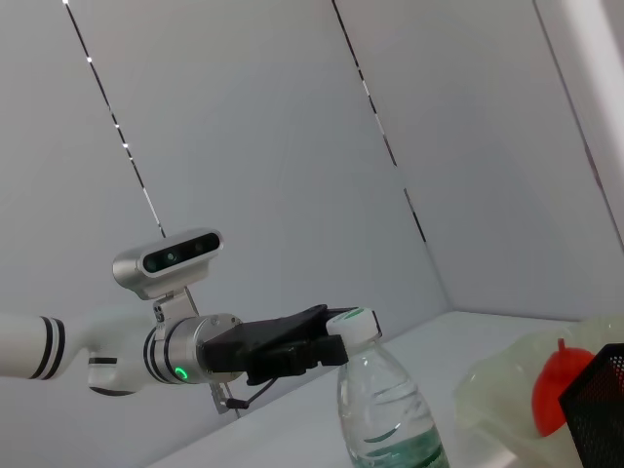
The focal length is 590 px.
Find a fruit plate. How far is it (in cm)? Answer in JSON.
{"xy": [492, 395], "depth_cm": 56.6}
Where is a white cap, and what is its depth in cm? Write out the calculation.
Position in the image: (356, 326)
Opposite edges: (335, 335), (376, 319)
Size in the image = sqrt((376 - 335)**2 + (335 - 319)**2) = 44 px
True size ~ 3.0 cm
Depth = focal length * true size / size in the image = 590 * 3.0 / 44 = 40.2 cm
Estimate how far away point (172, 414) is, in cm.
89.4
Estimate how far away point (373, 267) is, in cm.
100.7
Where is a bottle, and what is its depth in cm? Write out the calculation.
Position in the image: (386, 421)
Opposite edges: (338, 410), (415, 383)
Size in the image = sqrt((415 - 338)**2 + (410 - 383)**2) = 82 px
True size ~ 5.5 cm
Depth = focal length * true size / size in the image = 590 * 5.5 / 82 = 39.6 cm
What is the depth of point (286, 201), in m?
0.963
